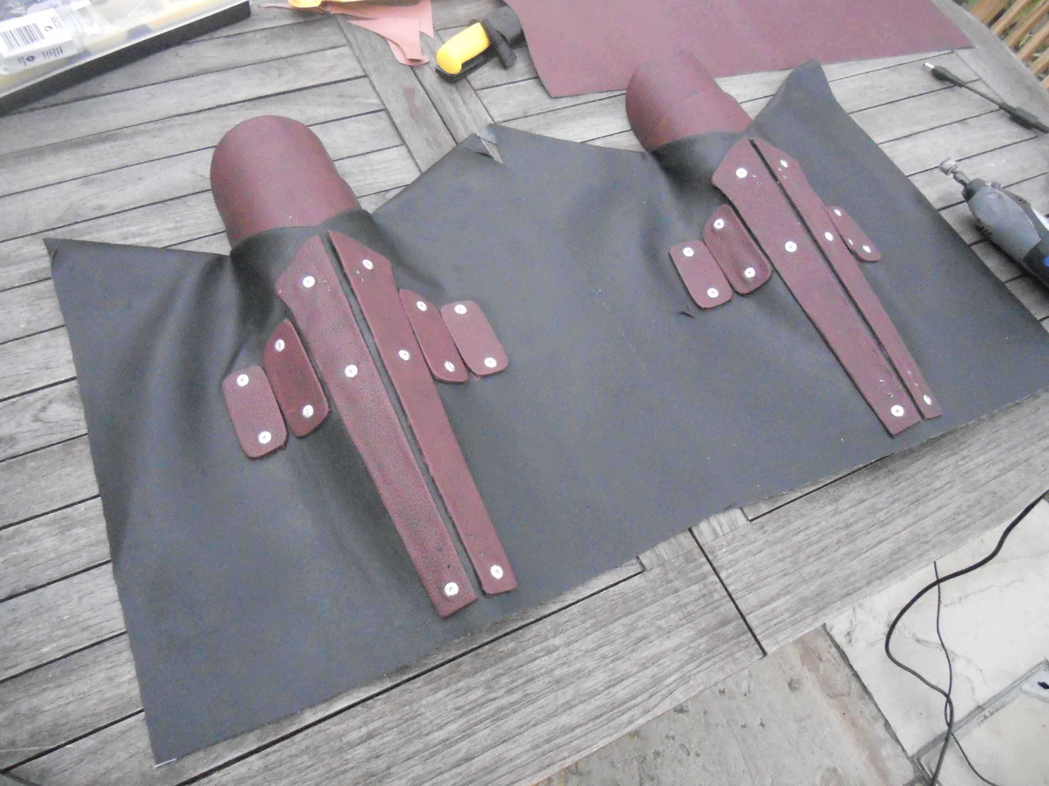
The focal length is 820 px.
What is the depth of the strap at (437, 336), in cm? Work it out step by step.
Edges: (412, 292), (454, 382)
True span ≈ 8.3 cm
Span in the image = √((454 - 412)² + (382 - 292)²) = 99 px
Depth = focal length × true span / span in the image = 820 × 8.3 / 99 = 68.7 cm
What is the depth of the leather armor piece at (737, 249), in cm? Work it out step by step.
Edges: (710, 216), (759, 287)
True span ≈ 8.0 cm
Span in the image = √((759 - 710)² + (287 - 216)²) = 86 px
Depth = focal length × true span / span in the image = 820 × 8.0 / 86 = 76.3 cm
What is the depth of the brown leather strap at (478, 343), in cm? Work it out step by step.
Edges: (456, 301), (492, 373)
True span ≈ 6.8 cm
Span in the image = √((492 - 456)² + (373 - 301)²) = 80 px
Depth = focal length × true span / span in the image = 820 × 6.8 / 80 = 69.7 cm
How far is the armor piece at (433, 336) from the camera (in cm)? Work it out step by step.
Edges: (411, 291), (454, 382)
True span ≈ 8.3 cm
Span in the image = √((454 - 411)² + (382 - 291)²) = 101 px
Depth = focal length × true span / span in the image = 820 × 8.3 / 101 = 67.4 cm
